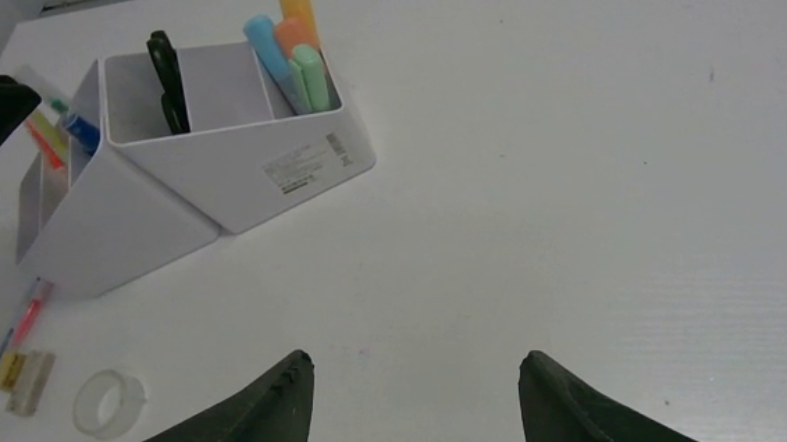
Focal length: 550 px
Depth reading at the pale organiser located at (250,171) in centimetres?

It's about 41.0 cm away.

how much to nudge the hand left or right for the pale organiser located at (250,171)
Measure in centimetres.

12.5 cm to the left or so.

